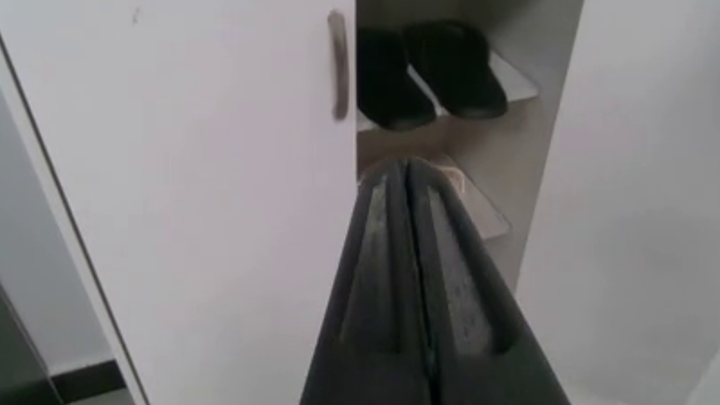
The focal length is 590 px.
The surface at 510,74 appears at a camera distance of 67.0cm.
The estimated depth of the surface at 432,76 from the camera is 65.1cm.
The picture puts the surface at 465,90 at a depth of 62.4cm.
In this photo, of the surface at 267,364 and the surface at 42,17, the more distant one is the surface at 267,364.
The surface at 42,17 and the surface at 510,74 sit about 47.9cm from each other.
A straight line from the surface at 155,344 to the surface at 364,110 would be 30.8cm long.
